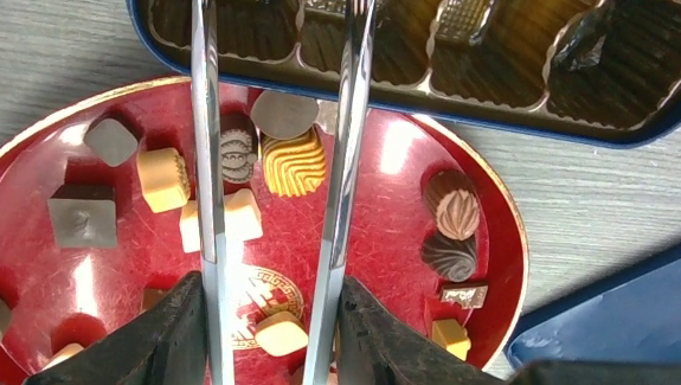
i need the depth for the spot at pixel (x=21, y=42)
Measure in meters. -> roughly 0.181 m
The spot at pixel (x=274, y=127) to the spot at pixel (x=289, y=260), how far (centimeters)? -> roughly 8.9 cm
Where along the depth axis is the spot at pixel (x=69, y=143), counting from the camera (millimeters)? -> roughly 205 mm
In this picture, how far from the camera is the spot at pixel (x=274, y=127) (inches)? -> roughly 7.9 in
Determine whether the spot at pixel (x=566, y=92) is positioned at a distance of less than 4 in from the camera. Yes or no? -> no
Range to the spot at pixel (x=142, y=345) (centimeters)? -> roughly 8.5 cm
